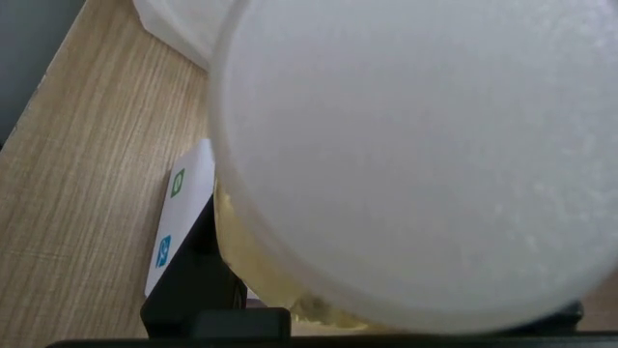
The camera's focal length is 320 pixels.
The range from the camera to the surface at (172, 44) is 26.4cm.
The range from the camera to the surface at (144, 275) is 18.6cm.
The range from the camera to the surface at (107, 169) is 19.7cm.
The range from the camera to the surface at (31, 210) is 16.6cm.
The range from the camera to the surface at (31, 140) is 17.8cm.
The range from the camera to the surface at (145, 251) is 19.1cm.
